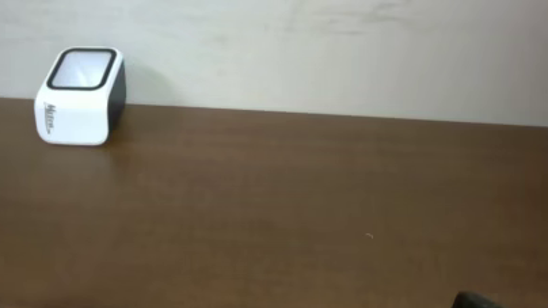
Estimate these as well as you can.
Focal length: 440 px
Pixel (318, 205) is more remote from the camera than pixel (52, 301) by 0.133 metres.
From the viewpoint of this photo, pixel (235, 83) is 0.612 metres away.
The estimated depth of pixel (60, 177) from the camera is 0.445 metres.
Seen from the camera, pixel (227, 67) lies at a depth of 0.601 metres.
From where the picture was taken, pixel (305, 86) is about 0.613 metres away.
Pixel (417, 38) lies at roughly 0.581 metres from the camera.
